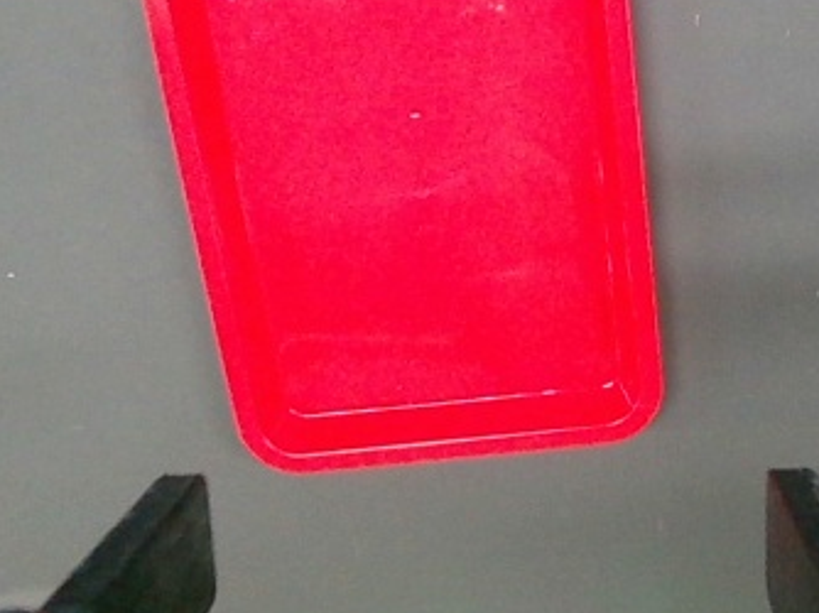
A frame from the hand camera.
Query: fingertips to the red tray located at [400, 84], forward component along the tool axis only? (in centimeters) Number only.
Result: 40.4
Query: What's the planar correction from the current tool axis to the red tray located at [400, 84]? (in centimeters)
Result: left 7.9, up 8.0
